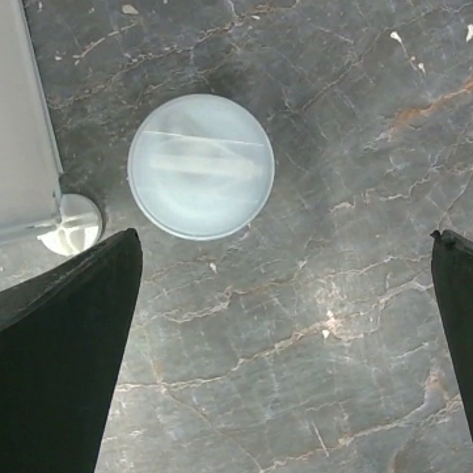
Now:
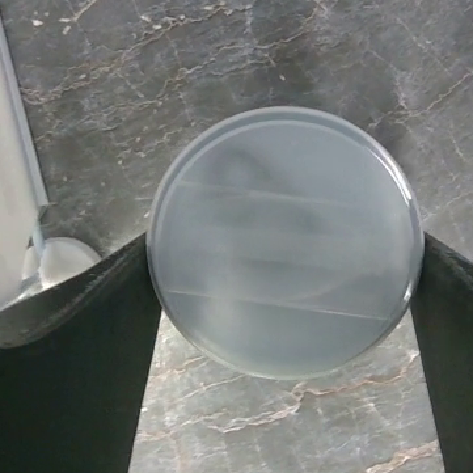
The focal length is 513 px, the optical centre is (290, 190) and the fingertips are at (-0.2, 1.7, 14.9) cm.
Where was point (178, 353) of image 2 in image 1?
[148, 269]
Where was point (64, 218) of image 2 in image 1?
[73, 181]
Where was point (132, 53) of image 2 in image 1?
[119, 76]
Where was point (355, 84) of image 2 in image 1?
[258, 94]
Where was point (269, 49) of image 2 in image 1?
[204, 73]
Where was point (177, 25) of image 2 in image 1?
[147, 59]
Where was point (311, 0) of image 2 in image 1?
[229, 44]
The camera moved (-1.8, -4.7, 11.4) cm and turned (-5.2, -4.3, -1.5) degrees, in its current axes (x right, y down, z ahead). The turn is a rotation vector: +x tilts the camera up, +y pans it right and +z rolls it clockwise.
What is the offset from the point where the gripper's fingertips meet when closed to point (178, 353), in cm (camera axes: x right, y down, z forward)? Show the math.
In image 1: (148, 269)
Lens distortion: small
Corrected for the turn = (148, 269) rotated by (5.2, 4.3, 1.5) degrees = (188, 218)
Parallax in y = 218 - 353 = -135 px
Pixels from centre = 218 - 190 = 28 px
Depth = (focal length * move down - pixels from centre * move ahead) / parallax = (513 * (-4.7) - 28 * 11.4) / (-135) = (-2411.1 - 319.2) / (-135) = -2730.3 / (-135) = 20.2 cm
Right of the camera = (x - centre x) * depth / focal length = (178 - 290) * 20.2 / 513 = -4.4 cm
Down from the camera = (y - centre y) * depth / focal length = (353 - 190) * 20.2 / 513 = 6.4 cm
From the fingertips = (right, down, depth) - fingertips = (-4.4, 6.4, 20.2) - (-0.2, 1.7, 14.9) = (-4.2, 4.7, 5.3) cm
Is that point where the fingertips would close? no
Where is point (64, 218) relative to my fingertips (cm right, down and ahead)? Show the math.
In image 1: (73, 181)
Lens distortion: small
Corrected for the turn = (73, 181) rotated by (5.2, 4.3, 1.5) degrees = (117, 130)
Parallax in y = 130 - 218 = -88 px
Pixels from centre = 130 - 190 = -60 px
Depth = (focal length * move down - pixels from centre * move ahead) / parallax = (513 * (-4.7) - (-60) * 11.4) / (-88) = (-2411.1 - (-684)) / (-88) = -1727.1 / (-88) = 19.6 cm
Right of the camera = (x - centre x) * depth / focal length = (64 - 290) * 19.6 / 513 = -8.6 cm
Down from the camera = (y - centre y) * depth / focal length = (218 - 190) * 19.6 / 513 = 1.1 cm
From the fingertips = (right, down, depth) - fingertips = (-8.6, 1.1, 19.6) - (-0.2, 1.7, 14.9) = (-8.4, -0.6, 4.7) cm
Is that point where the fingertips would close? no
